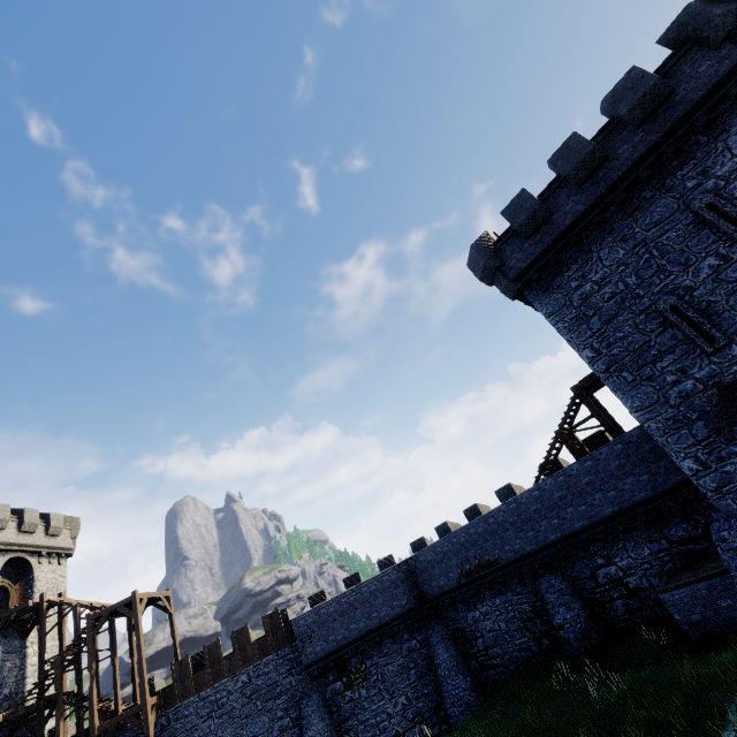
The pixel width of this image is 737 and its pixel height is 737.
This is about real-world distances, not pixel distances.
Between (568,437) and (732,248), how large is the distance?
1033 cm

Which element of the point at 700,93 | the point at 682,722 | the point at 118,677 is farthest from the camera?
the point at 118,677

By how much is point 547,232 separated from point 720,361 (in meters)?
7.72

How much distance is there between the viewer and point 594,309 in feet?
48.3

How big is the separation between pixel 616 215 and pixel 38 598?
44.7 m

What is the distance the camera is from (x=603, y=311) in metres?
14.5

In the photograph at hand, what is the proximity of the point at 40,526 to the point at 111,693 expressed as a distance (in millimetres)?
80357

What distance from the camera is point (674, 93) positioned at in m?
13.0

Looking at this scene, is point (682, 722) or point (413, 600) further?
point (413, 600)

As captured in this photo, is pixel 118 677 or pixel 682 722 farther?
pixel 118 677

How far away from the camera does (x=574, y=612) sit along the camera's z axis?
663 inches

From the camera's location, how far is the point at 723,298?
12.1 m

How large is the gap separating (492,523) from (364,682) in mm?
12360

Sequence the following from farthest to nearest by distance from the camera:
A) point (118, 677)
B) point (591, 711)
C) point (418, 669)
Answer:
point (118, 677) → point (418, 669) → point (591, 711)

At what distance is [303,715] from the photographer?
2084 cm

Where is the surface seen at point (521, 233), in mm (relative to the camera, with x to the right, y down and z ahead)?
(6683, -5927, 16141)

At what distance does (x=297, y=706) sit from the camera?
2153cm

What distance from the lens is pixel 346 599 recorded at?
23516 mm

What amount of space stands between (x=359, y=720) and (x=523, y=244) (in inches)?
1063

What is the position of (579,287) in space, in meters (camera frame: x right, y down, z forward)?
(8.69, -3.34, 15.15)

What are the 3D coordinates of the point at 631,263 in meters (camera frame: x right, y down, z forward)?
(9.96, -3.99, 13.95)

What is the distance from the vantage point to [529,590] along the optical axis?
62.8 ft
